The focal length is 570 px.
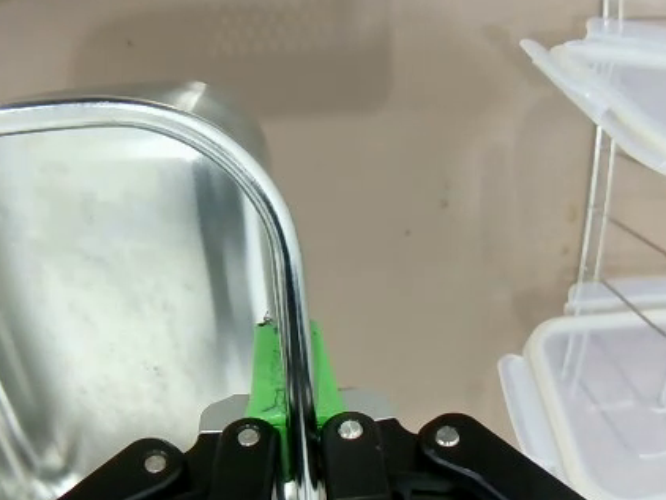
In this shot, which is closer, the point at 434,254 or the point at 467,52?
the point at 467,52

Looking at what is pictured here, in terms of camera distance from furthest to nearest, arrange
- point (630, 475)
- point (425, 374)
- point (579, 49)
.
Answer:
point (425, 374) > point (579, 49) > point (630, 475)

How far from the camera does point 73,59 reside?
287 mm

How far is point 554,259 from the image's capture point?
323 millimetres

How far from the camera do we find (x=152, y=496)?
0.092 metres

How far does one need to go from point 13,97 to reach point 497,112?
279 mm

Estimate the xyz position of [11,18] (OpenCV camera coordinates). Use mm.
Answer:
(-187, -135, 279)

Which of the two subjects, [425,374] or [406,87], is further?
[425,374]

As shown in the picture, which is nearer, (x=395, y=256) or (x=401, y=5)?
(x=401, y=5)

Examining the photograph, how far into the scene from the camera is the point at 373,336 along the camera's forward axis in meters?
0.336

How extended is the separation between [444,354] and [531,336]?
5.5 centimetres

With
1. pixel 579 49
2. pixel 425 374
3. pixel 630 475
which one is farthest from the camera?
pixel 425 374

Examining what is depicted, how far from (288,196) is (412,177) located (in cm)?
6.9

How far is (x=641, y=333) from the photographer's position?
0.339 metres

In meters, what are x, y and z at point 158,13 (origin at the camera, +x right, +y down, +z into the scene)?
(-0.093, -0.127, 0.280)

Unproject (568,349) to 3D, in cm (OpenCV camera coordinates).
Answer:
(14.7, 6.2, 33.3)

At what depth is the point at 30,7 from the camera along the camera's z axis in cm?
27.7

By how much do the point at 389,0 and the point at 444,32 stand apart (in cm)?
3.4

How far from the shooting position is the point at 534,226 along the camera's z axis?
0.317 meters

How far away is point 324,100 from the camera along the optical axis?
0.969 ft

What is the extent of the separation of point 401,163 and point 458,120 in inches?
1.53

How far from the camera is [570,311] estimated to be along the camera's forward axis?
0.335 meters

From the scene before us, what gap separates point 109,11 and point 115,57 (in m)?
0.026
